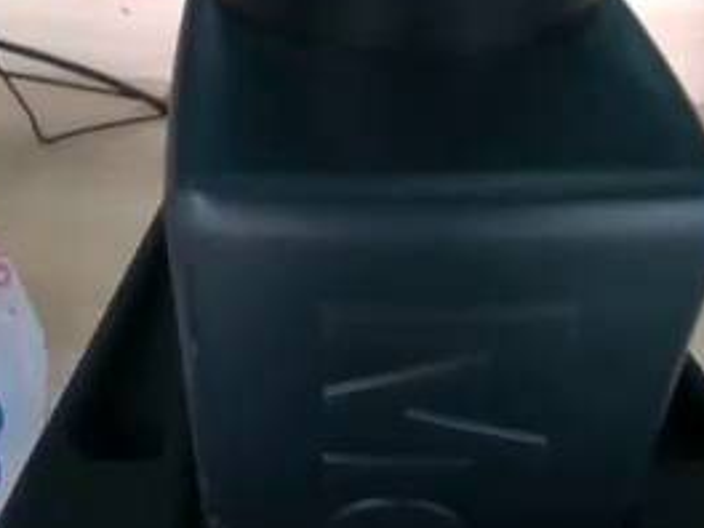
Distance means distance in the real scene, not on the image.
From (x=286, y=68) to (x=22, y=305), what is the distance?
0.835 feet

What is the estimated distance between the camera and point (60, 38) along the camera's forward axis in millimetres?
547

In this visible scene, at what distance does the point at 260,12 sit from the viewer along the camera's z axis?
6.8 cm

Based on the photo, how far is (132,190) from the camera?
433mm

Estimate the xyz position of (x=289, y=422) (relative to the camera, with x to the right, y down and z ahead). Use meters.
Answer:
(-0.005, 0.012, 0.066)

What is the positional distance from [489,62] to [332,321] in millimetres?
23

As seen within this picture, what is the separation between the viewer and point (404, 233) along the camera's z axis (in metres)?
0.057

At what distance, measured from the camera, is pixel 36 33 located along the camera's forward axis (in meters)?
0.547

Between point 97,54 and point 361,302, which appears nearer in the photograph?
point 361,302

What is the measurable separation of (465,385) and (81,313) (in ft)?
0.989

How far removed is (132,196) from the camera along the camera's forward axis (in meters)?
0.427

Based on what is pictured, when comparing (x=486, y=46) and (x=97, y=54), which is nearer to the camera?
(x=486, y=46)

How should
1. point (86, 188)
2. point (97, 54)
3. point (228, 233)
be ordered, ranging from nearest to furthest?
point (228, 233)
point (86, 188)
point (97, 54)

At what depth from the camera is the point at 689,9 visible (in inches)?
19.85

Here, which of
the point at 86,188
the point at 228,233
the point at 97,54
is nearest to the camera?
the point at 228,233

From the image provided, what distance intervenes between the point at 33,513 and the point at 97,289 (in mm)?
294

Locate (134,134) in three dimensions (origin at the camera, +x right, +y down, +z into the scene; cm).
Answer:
(-12.6, -7.4, 49.0)

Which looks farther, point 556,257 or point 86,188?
point 86,188

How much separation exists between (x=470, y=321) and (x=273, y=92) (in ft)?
0.071

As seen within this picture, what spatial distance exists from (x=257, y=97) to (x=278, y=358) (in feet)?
0.062

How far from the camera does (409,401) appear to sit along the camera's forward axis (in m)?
0.065

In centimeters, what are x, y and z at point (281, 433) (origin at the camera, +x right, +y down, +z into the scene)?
(-0.6, 1.3, 6.7)

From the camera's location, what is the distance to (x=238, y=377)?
0.208 feet
